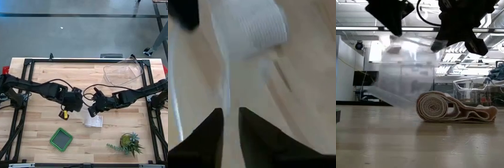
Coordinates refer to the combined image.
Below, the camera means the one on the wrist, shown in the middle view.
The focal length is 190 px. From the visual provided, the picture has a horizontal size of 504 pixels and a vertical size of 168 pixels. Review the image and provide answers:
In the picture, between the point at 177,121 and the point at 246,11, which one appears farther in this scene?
the point at 177,121

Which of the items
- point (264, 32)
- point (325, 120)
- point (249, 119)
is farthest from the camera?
point (325, 120)

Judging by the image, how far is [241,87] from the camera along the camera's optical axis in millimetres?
274

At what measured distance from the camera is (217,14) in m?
0.276

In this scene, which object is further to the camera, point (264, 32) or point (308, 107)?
point (308, 107)

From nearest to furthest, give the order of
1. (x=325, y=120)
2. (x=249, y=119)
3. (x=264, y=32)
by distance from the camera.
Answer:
(x=249, y=119) < (x=264, y=32) < (x=325, y=120)

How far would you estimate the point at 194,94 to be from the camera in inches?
10.87

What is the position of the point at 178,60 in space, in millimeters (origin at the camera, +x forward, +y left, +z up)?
(278, 113, 36)

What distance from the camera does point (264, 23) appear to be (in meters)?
0.237

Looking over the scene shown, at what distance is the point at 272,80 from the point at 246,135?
185 mm

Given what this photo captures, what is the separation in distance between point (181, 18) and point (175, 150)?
0.096 meters

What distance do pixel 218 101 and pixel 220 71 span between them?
0.044m

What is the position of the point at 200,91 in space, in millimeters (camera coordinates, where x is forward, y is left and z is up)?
(276, 78, -11)

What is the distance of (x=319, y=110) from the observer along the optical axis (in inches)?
10.66

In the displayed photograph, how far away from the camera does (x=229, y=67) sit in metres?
0.275

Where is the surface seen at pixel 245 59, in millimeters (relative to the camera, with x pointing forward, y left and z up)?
(275, 10, 35)

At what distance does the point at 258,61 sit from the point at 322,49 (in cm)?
8.3

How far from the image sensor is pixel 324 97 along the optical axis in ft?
0.889

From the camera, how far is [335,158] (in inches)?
1.56

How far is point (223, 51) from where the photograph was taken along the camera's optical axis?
276 millimetres

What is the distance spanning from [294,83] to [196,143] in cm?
22.4
